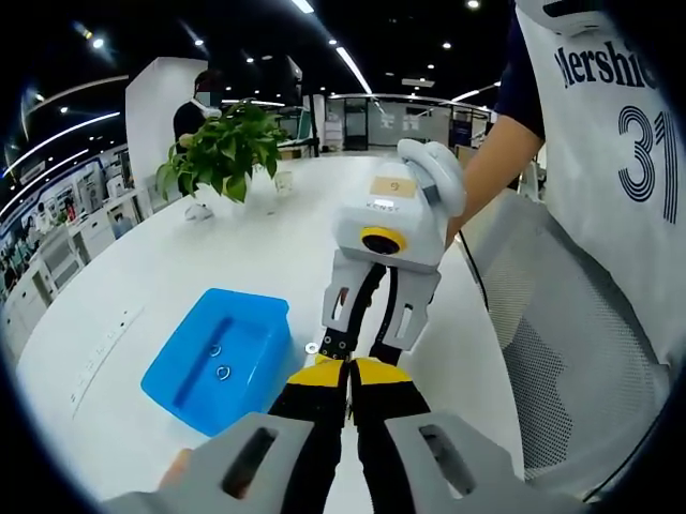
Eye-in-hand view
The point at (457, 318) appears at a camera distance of 27cm.
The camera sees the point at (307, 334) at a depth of 27cm.
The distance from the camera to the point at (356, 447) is 15cm.
